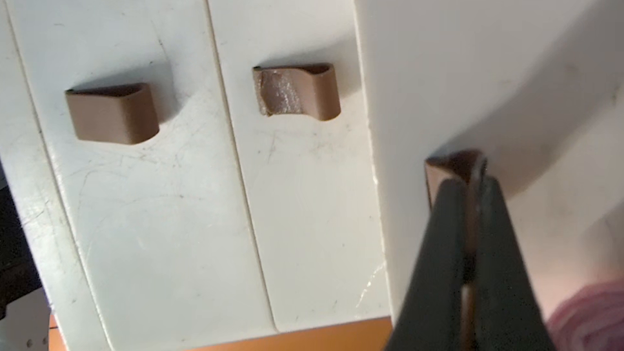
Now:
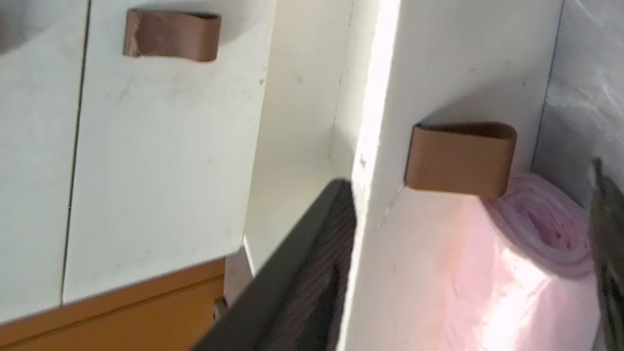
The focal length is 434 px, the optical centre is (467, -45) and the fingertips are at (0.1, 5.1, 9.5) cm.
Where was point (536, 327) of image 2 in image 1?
out of view
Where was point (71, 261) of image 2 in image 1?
[273, 300]
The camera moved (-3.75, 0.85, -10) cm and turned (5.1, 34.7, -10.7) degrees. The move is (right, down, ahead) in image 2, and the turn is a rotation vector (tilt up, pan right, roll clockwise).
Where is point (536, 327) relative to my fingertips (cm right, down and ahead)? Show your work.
In image 1: out of view, so can't triangulate
Depth ≈ 13.1 cm
Right of the camera ≈ 2.1 cm
Down from the camera ≈ 10.5 cm
Offset = (right, down, depth) − fingertips = (2.1, 10.5, 13.1) − (0.1, 5.1, 9.5) = (2.0, 5.4, 3.6) cm
Between the fingers? no
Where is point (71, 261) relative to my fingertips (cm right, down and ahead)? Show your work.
In image 1: (273, 300)
Lens distortion: small
Without the rotation = (273, 300) rotated by (-5.1, -34.7, 10.7) degrees = (-524, 631)
Shift in x = -524 − 71 = -595 px
Pixels from centre = -524 − 467 = -991 px
Depth = (focal length × move right − pixels from centre × move ahead) ÷ shift = (434 × (-3.75) − (-991) × (-10)) ÷ (-595) = (-1627.5 − 9910) ÷ (-595) = -11537.5 ÷ (-595) = 19.4 cm
Right of the camera ≈ -17.7 cm
Down from the camera ≈ 12.9 cm
Offset = (right, down, depth) − fingertips = (-17.7, 12.9, 19.4) − (0.1, 5.1, 9.5) = (-17.8, 7.8, 9.9) cm
Between the fingers? no
